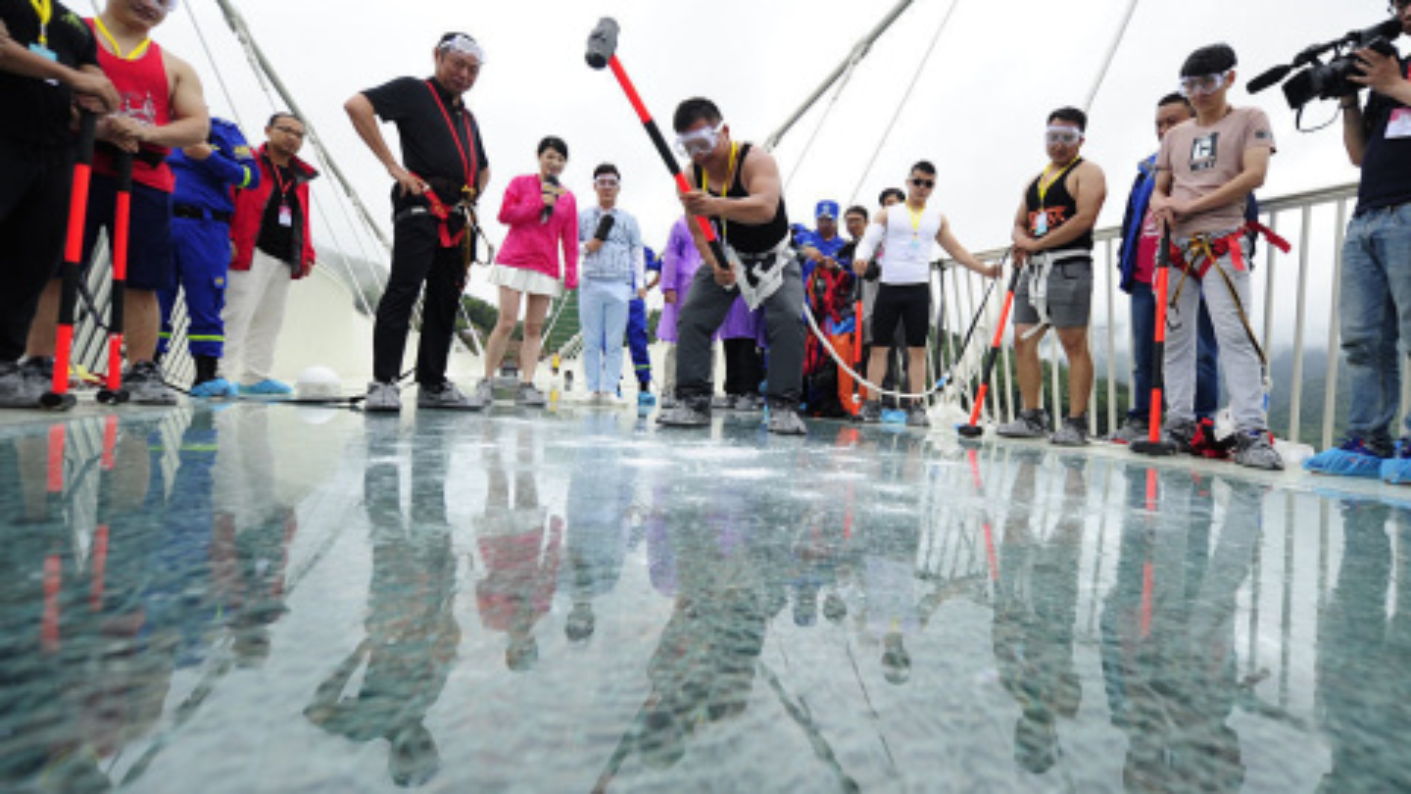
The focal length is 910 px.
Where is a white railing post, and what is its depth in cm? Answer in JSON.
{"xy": [1333, 330], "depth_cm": 392.9}
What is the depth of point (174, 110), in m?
3.416
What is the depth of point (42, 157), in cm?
282.3
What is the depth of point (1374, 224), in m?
3.233
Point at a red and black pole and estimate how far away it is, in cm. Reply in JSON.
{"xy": [72, 266], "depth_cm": 280.9}
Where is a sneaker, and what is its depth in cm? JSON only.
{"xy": [1347, 460], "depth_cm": 319.6}
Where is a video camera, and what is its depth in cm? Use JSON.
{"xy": [1330, 72], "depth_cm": 324.4}
